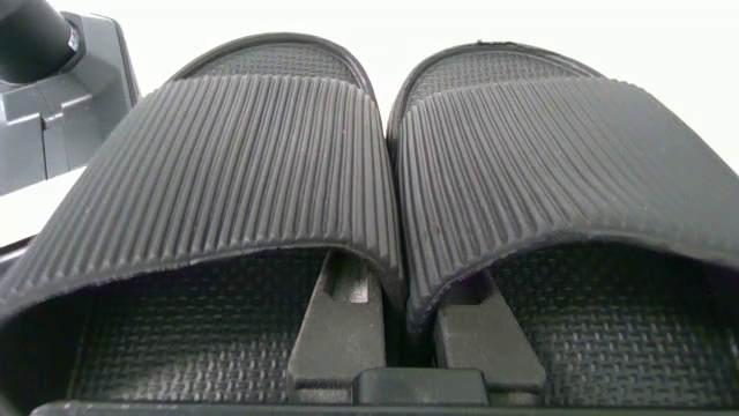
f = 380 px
1. Find the depth of the point at (703, 58).
The point at (703, 58) sits 302 mm from the camera.
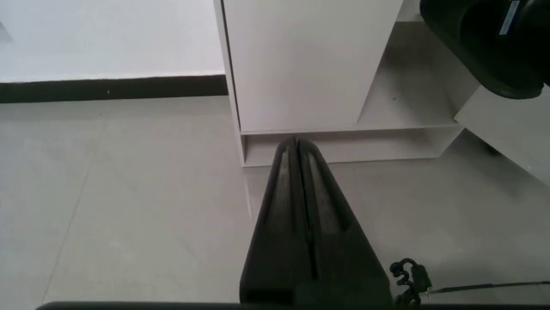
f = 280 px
2. Find the depth of the pale grey tiled floor at (130, 189).
The pale grey tiled floor at (130, 189) sits 545 mm from the camera.
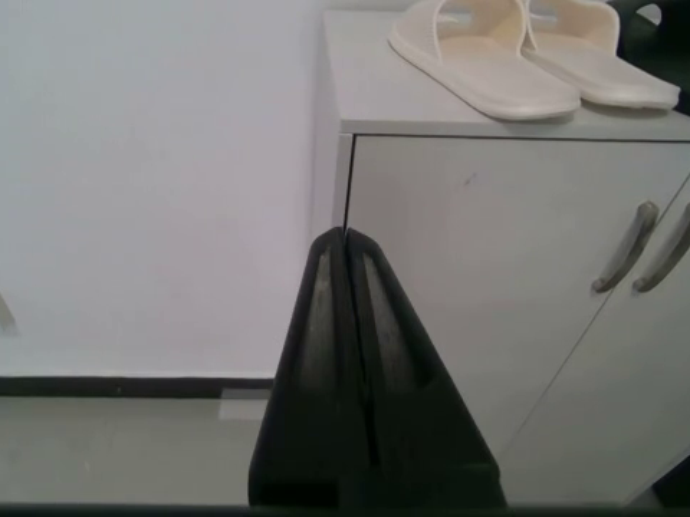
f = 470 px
3. Find the depth of the point at (475, 75).
The point at (475, 75) sits 281 mm from the camera.
